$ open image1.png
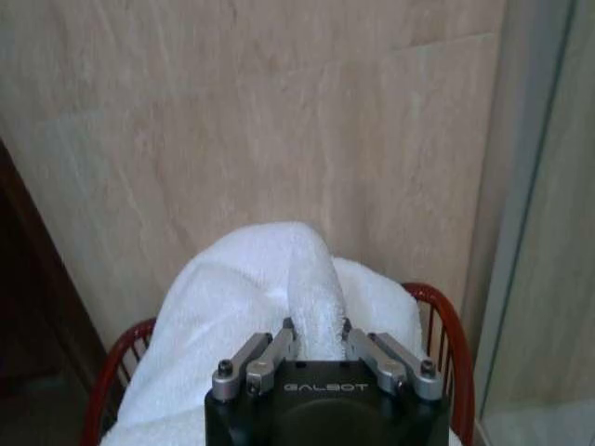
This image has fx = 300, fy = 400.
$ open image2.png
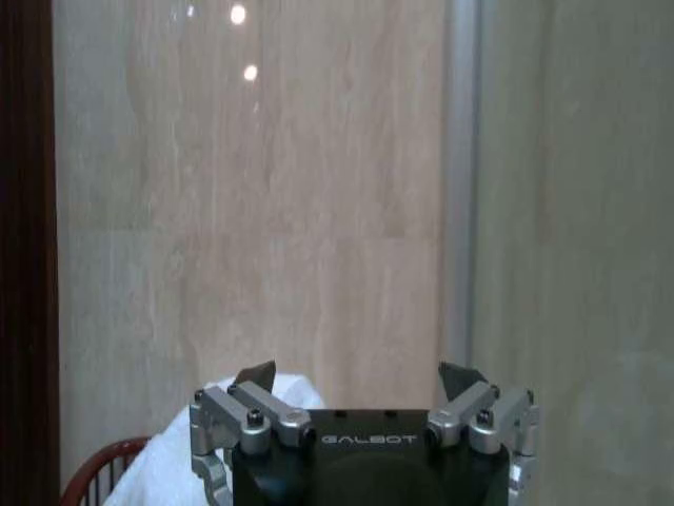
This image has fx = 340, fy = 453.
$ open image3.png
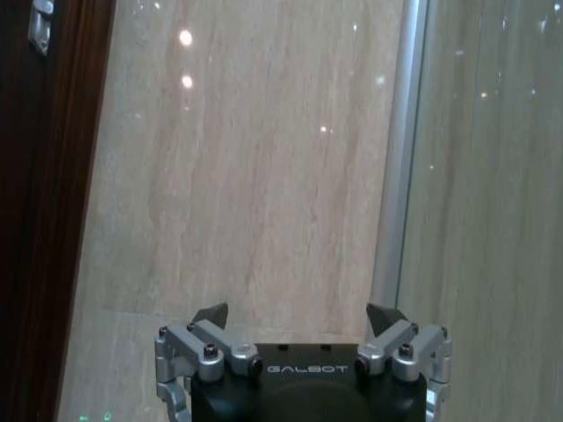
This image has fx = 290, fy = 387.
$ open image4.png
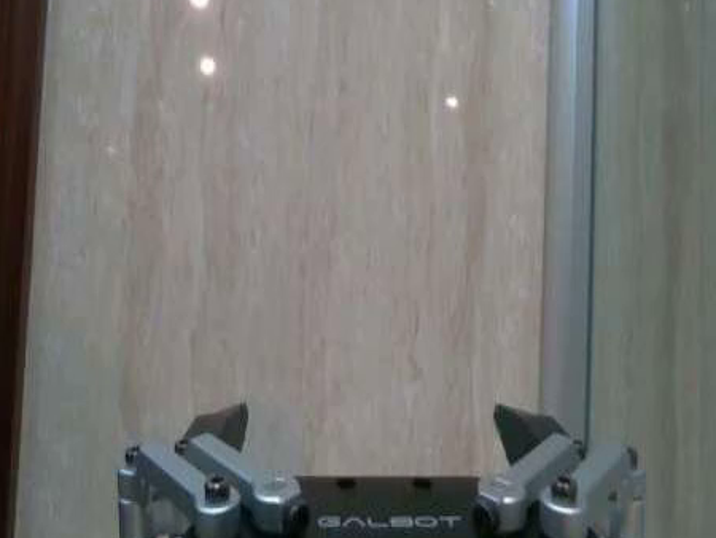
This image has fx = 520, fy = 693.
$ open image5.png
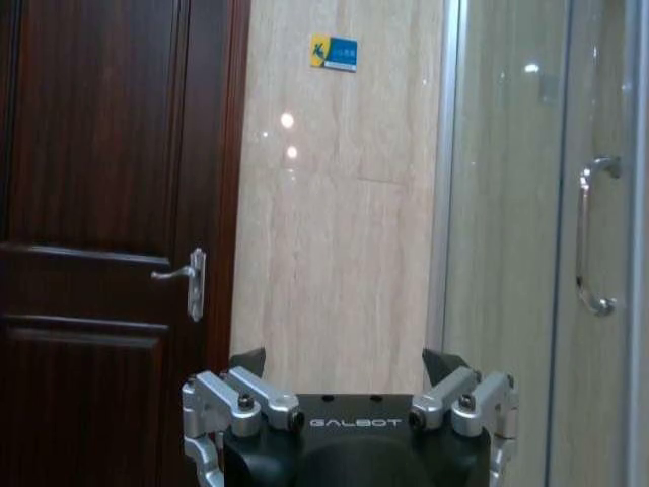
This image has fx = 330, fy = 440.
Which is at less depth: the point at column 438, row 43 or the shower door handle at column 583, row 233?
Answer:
The shower door handle at column 583, row 233
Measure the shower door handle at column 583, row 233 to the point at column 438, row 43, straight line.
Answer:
58.3 cm
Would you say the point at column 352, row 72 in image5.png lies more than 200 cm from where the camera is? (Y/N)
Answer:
N
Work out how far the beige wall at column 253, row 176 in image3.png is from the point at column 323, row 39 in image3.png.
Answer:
23.1 cm
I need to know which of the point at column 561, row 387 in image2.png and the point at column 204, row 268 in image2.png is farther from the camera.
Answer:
The point at column 561, row 387 in image2.png
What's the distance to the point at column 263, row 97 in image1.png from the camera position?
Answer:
29.1 cm
